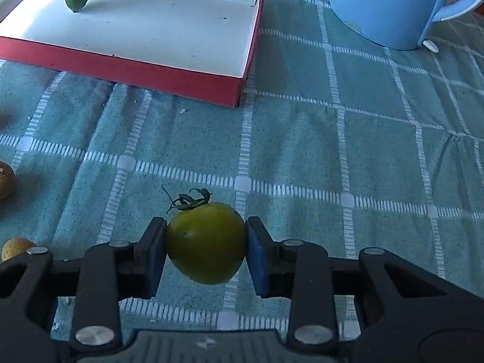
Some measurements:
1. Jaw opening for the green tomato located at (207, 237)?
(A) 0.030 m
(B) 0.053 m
(A) 0.030 m
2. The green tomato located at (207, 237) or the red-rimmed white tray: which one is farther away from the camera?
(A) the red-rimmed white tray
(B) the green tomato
(A) the red-rimmed white tray
